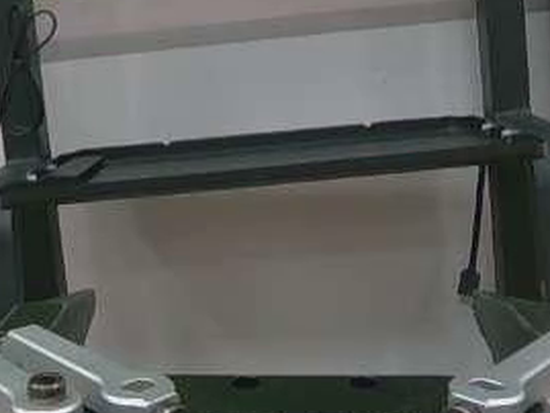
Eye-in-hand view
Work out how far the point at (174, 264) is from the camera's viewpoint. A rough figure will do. I'd estimate 101 cm.
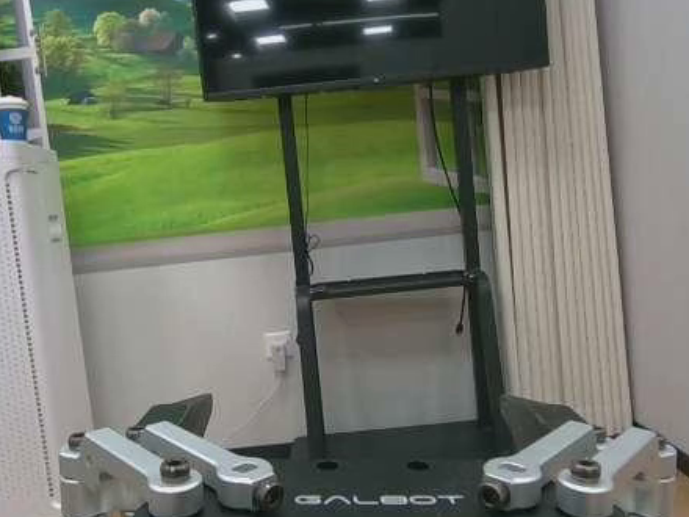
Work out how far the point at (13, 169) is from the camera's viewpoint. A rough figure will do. I'd estimate 145 cm.
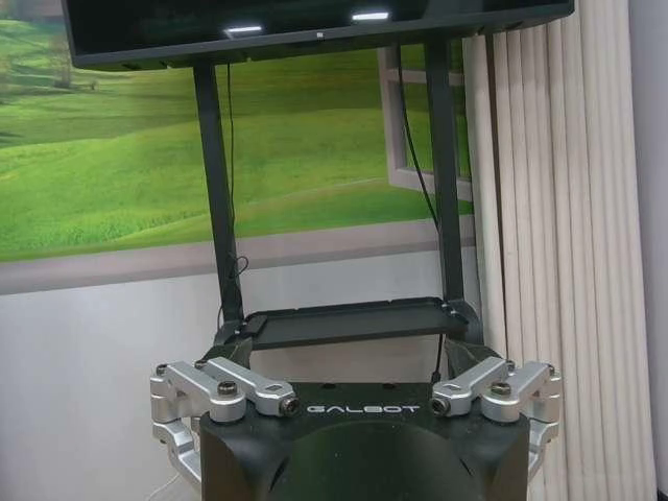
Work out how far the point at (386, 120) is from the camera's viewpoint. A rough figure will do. I'd estimate 103 cm.
